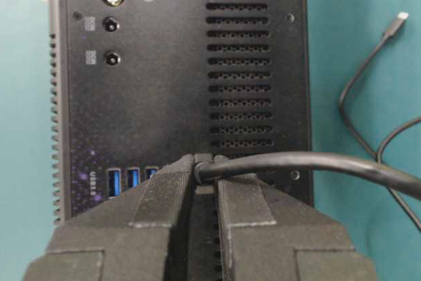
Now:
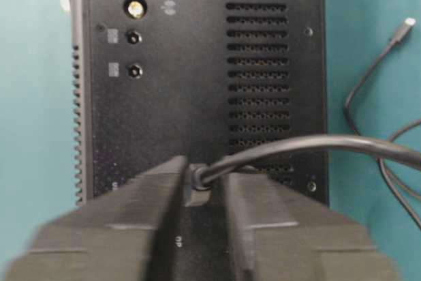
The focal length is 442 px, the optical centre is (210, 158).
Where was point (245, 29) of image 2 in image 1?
[225, 16]
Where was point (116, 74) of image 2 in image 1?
[94, 62]
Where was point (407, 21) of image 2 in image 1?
[400, 15]
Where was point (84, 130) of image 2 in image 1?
[61, 119]
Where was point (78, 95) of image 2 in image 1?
[55, 84]
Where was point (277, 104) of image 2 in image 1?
[259, 91]
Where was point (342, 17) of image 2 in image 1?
[335, 12]
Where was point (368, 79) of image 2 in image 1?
[362, 74]
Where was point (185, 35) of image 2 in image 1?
[164, 22]
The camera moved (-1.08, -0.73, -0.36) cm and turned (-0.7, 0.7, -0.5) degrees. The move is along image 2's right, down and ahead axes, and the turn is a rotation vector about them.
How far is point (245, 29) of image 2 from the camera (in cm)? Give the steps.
Same point in image 1: (225, 16)
Lens distortion: small
Corrected for the turn = (225, 16) rotated by (0.7, -0.7, 0.5) degrees = (221, 10)
Disparity in x = 221 - 245 = -24 px
Pixels from centre = 221 - 210 = 11 px
Depth = (focal length * move right - pixels from centre * move ahead) / disparity = (442 * (-1.08) - 11 * (-0.36)) / (-24) = (-477.36 - (-3.96)) / (-24) = -473.4 / (-24) = 19.7 cm
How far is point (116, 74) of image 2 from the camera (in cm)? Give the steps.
Same point in image 1: (94, 62)
Lens distortion: small
Corrected for the turn = (94, 62) rotated by (0.7, -0.7, 0.5) degrees = (89, 55)
Disparity in x = 89 - 116 = -27 px
Pixels from centre = 89 - 210 = -121 px
Depth = (focal length * move right - pixels from centre * move ahead) / disparity = (442 * (-1.08) - (-121) * (-0.36)) / (-27) = (-477.36 - 43.56) / (-27) = -520.92 / (-27) = 19.3 cm
